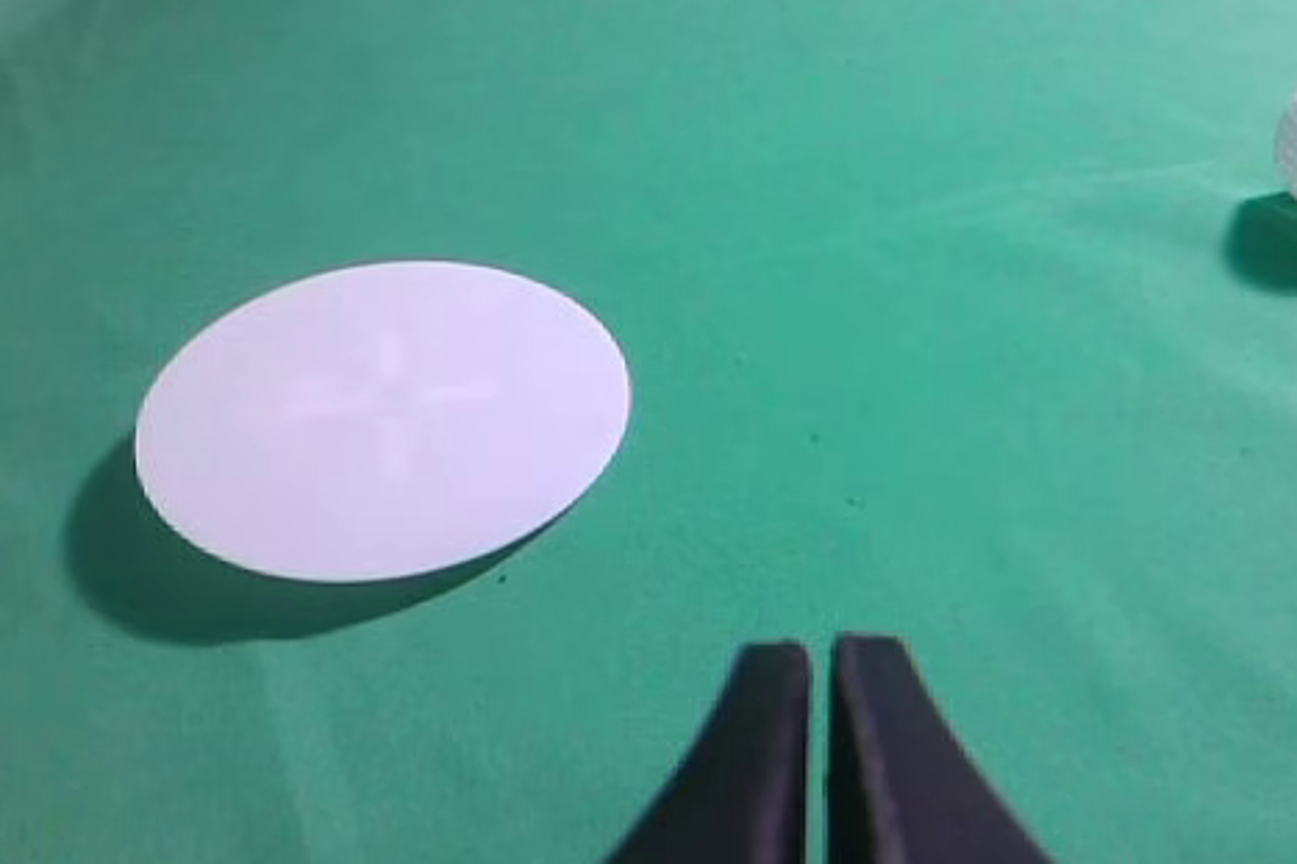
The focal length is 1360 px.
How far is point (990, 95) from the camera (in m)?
0.448
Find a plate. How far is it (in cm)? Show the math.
Location: (379, 423)
Opposite edges: (138, 470), (626, 373)
Span in the image = √((626 - 138)² + (470 - 373)²) = 498 px
Real span ≈ 11.5 cm
Depth = focal length · real span / span in the image = 1360 · 11.5 / 498 = 31.4 cm
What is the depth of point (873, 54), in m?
0.480
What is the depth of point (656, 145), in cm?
44.6
